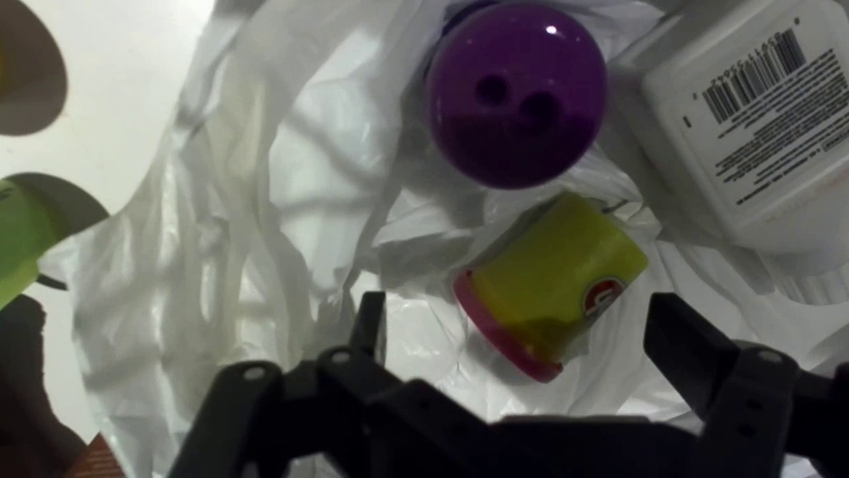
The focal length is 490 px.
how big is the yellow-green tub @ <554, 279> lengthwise Approximately 5.6 centimetres.
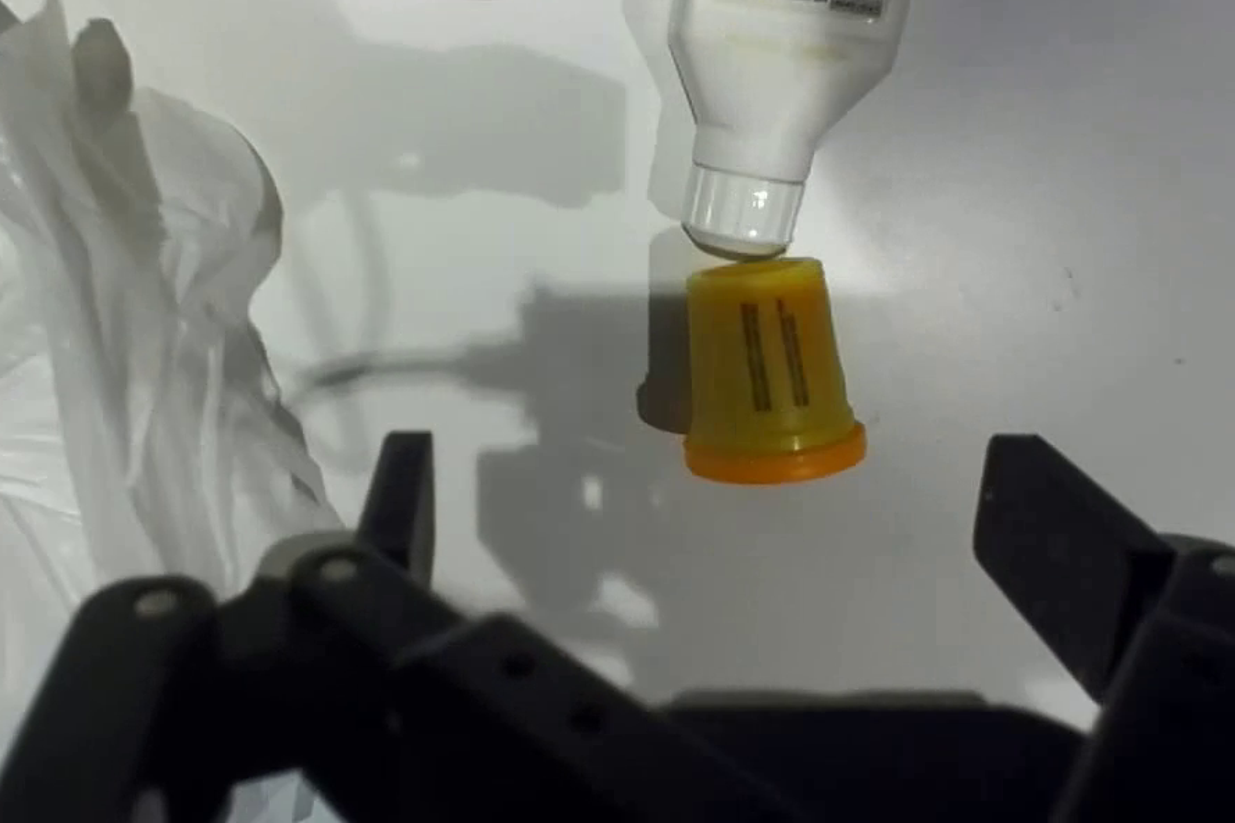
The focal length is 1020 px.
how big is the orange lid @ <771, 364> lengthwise Approximately 6.1 centimetres.
